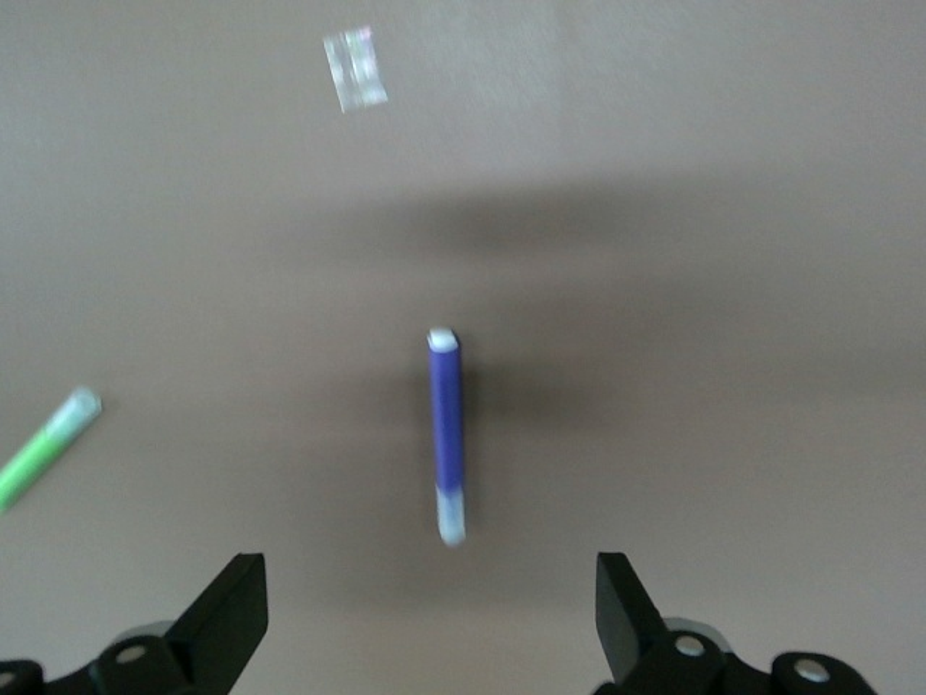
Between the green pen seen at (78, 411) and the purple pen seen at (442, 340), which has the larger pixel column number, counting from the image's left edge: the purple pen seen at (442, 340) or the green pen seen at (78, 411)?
the purple pen
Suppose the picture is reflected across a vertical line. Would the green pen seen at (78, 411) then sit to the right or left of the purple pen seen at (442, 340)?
right
